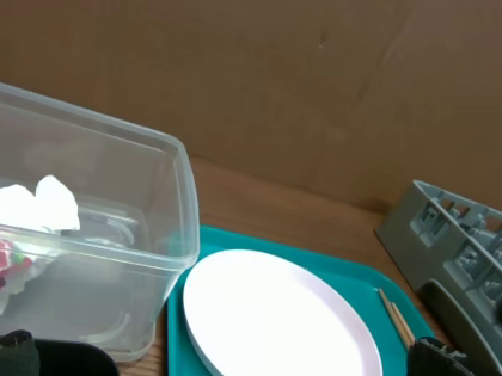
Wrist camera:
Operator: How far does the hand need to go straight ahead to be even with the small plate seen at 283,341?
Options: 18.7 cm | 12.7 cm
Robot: 18.7 cm
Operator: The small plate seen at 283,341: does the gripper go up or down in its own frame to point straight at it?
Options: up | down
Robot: down
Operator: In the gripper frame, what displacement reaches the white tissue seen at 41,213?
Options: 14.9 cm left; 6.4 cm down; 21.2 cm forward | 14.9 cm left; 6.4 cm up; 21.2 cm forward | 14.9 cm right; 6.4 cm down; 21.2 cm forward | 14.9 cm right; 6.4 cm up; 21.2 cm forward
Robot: 14.9 cm left; 6.4 cm down; 21.2 cm forward
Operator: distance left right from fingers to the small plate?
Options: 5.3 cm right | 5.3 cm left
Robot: 5.3 cm right
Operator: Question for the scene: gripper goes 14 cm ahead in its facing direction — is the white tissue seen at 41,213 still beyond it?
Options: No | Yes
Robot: Yes
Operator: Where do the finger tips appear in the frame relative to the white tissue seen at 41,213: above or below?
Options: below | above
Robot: below
